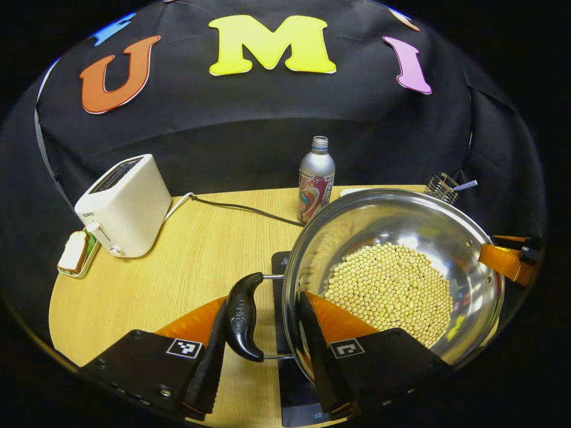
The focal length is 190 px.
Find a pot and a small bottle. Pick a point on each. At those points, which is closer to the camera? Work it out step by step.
Pot: at (382, 216), depth ≈ 20.1 cm
Small bottle: at (316, 167), depth ≈ 27.3 cm
Compare the depths: 20.1 < 27.3
Closer: pot
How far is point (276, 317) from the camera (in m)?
0.217
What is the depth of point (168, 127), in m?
0.404
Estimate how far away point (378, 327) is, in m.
0.142
